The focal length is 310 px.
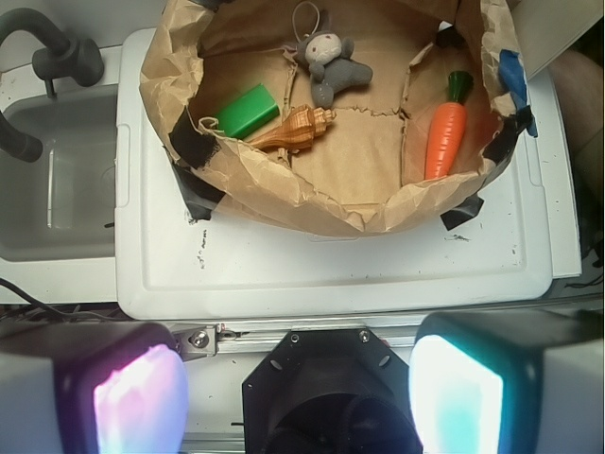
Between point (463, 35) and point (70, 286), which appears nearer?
point (463, 35)

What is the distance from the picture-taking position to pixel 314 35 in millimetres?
265

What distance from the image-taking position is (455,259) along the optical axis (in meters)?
0.28

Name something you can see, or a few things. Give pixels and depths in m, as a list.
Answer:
- white counter [331,274]: 0.280 m

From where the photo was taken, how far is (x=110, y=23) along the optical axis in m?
0.29

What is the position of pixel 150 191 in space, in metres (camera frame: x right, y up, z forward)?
(-0.131, 0.038, 0.295)

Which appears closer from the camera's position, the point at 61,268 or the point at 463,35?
the point at 463,35

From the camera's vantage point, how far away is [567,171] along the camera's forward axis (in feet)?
0.93

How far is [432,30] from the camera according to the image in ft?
0.95

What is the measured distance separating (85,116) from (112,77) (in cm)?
6.2

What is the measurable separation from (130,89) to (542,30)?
0.40 m

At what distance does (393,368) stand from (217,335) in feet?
0.51

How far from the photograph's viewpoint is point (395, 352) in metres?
0.27

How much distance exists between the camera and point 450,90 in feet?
0.91

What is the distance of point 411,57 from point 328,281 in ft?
0.76

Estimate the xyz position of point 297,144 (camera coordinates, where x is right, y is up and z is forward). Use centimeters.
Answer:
(0.8, 7.6, 27.0)

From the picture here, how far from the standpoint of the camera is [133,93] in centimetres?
30.3
